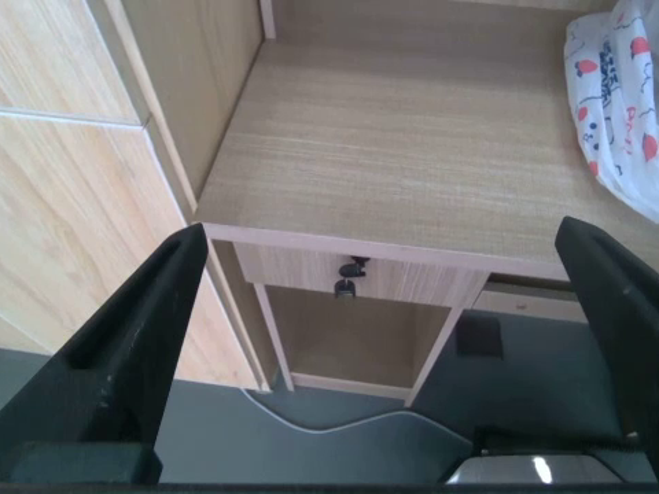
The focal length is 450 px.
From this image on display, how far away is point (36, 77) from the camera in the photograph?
0.347 m

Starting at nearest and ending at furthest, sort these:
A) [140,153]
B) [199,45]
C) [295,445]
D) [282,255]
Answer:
[140,153] < [199,45] < [282,255] < [295,445]

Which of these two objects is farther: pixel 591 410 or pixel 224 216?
pixel 591 410

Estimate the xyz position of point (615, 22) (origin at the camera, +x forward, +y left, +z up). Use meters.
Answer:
(0.528, -0.334, 0.262)

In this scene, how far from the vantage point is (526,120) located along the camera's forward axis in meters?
0.547

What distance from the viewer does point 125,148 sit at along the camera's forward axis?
0.398 meters

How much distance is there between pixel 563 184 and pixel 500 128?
4.00 inches

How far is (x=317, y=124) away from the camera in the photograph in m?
0.536

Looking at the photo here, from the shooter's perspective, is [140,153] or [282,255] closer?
[140,153]

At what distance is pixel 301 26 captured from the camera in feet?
2.141

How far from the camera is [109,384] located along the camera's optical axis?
0.255ft

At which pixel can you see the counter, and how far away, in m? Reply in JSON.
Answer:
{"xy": [420, 151], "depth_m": 0.513}

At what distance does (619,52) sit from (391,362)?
2.274 ft

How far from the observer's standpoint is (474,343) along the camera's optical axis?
3.727 feet

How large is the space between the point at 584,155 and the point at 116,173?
498mm

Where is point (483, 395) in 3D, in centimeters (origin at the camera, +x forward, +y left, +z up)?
(106.4, -36.4, -35.4)

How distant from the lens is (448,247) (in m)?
0.440

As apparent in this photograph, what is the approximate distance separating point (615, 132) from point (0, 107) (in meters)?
0.569
